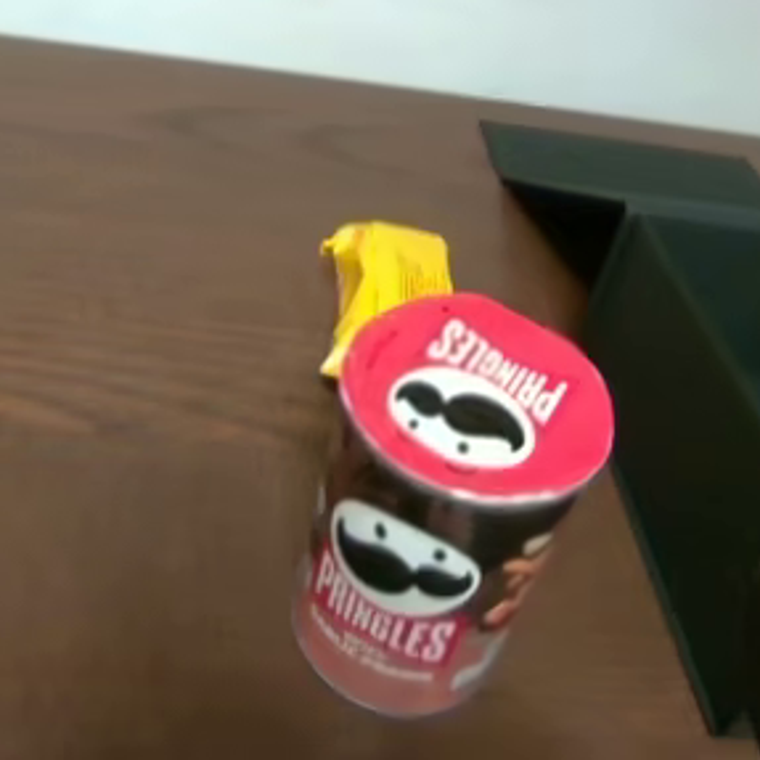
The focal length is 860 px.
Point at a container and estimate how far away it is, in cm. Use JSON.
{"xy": [472, 438], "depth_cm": 20.5}
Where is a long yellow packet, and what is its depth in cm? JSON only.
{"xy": [390, 258], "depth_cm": 38.2}
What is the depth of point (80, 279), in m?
0.387
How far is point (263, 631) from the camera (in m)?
0.264
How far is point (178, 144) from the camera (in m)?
0.498
